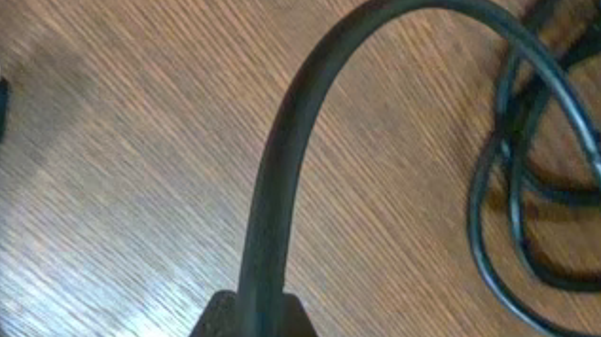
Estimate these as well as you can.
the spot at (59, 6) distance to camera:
17.2 cm
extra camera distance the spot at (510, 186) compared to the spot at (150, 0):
6.0 cm
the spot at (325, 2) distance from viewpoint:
19.3 cm
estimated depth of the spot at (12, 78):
17.7 cm
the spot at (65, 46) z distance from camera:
17.7 cm
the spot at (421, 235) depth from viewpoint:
24.3 cm
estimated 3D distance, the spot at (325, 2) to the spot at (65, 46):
8.1 cm
